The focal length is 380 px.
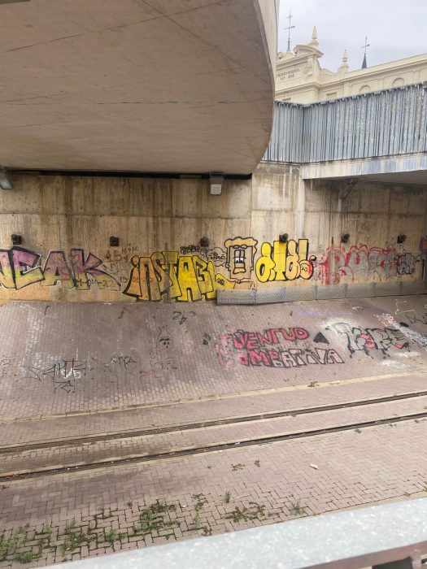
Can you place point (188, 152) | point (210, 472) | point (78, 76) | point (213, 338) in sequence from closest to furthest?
point (78, 76)
point (210, 472)
point (188, 152)
point (213, 338)

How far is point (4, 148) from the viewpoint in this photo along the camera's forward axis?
9.41 metres

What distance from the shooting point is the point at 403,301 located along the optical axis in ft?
54.4

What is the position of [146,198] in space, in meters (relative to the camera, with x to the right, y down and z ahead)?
(-2.30, -2.95, 13.12)

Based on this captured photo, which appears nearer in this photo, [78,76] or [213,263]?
[78,76]

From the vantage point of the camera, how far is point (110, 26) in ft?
12.4

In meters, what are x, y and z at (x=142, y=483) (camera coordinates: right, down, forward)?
(-1.21, 3.39, 6.50)

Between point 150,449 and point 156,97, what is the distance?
638 cm

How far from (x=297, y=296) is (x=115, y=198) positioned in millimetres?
7694

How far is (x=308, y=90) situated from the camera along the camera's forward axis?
38875 mm

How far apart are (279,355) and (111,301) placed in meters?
5.94

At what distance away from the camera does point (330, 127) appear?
1421 centimetres

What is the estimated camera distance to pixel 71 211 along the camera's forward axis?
12742 mm

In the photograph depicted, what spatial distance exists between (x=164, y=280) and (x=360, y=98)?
9423 mm

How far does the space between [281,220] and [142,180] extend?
17.6ft

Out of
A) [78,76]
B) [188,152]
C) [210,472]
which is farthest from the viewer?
[188,152]

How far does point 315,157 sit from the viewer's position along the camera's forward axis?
47.6 feet

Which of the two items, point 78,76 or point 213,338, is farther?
point 213,338

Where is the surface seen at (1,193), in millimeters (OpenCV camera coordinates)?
(-6940, -2965, 12461)

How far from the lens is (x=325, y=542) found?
4.91 ft

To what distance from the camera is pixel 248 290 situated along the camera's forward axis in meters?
14.2

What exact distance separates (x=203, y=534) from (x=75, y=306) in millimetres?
9110

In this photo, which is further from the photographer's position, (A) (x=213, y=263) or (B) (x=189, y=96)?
(A) (x=213, y=263)
